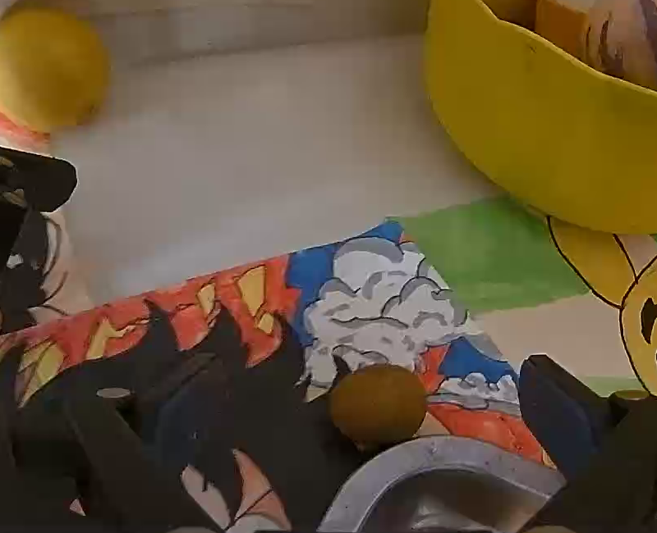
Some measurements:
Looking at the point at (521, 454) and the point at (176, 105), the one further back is the point at (176, 105).
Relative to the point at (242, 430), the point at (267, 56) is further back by 13.2 cm.
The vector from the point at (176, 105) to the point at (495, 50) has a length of 15.2 cm.
